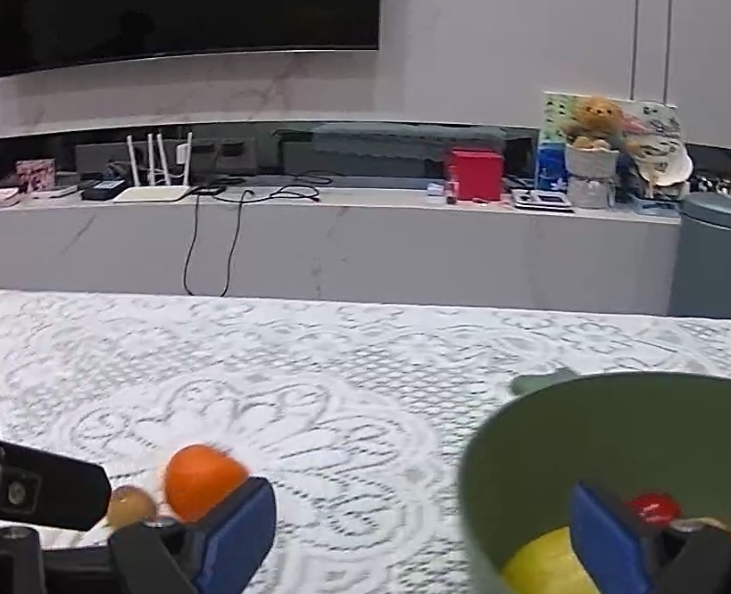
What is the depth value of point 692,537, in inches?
approx. 3.4 inches
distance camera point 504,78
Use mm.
approx. 1769 millimeters
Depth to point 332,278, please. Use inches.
approx. 67.4 inches
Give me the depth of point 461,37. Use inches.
approx. 68.6 inches
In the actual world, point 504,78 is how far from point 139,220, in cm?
approx. 106.5 centimeters
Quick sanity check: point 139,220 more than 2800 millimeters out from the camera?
no
